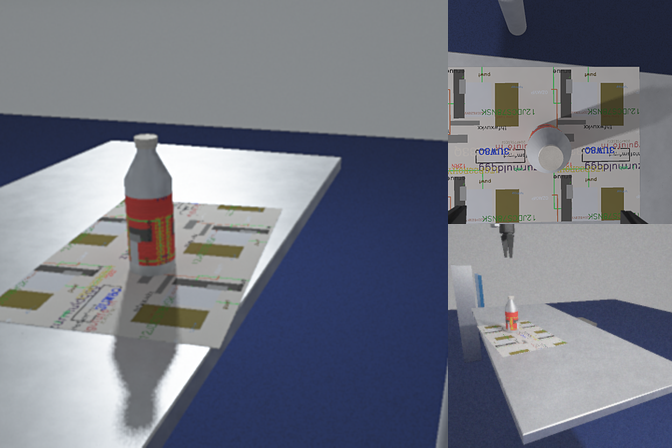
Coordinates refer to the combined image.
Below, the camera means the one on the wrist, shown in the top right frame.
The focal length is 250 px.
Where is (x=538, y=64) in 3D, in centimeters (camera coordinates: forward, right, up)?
(48.2, -4.1, 9.1)

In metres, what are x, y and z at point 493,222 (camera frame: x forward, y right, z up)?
(0.475, -0.128, -0.214)

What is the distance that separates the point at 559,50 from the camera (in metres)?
1.23

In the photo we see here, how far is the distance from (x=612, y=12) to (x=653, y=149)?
940 millimetres

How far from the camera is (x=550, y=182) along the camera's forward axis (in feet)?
1.59

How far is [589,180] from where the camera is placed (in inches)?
19.34

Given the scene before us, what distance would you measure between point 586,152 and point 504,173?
6.46 inches

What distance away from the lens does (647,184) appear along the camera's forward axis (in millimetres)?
502

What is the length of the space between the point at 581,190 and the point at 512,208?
14.0cm

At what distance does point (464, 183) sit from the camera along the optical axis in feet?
1.54

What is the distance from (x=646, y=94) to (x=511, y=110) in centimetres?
26.6

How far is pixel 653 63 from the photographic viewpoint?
1.27 meters

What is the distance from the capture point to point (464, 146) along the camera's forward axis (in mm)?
470

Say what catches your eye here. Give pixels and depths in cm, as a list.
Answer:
- bottle (549,151): 30.0 cm

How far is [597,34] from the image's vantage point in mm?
1244
